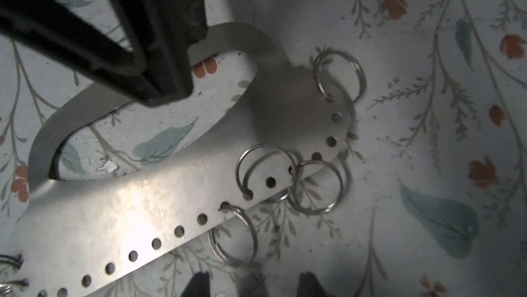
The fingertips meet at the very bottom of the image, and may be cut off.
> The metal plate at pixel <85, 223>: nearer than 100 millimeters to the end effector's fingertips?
yes
